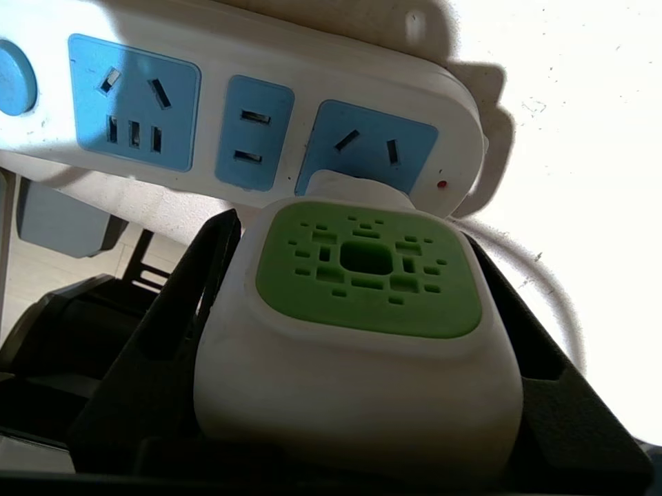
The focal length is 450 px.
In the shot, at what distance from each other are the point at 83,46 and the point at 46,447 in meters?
0.287

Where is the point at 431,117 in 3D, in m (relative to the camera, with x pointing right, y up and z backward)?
(0.030, 0.039, -0.136)

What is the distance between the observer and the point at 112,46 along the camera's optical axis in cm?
12.4

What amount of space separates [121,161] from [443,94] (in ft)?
0.350

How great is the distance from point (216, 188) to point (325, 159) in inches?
1.55

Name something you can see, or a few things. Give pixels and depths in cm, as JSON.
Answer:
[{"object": "power strip", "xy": [184, 103], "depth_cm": 13.4}]

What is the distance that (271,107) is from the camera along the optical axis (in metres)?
0.135

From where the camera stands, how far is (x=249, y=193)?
6.06 inches

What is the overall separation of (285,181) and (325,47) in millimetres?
43

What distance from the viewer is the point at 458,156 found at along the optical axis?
143 mm

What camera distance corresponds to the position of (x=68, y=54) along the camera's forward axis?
0.412 ft

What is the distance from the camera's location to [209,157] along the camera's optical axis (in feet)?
0.478

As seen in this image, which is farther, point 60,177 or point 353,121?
point 60,177

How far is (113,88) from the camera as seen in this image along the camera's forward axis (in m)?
0.132

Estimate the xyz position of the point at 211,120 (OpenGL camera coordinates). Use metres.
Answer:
(-0.038, 0.040, -0.138)

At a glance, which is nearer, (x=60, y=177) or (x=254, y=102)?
(x=254, y=102)

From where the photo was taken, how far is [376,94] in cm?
13.2

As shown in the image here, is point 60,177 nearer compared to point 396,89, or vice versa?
point 396,89
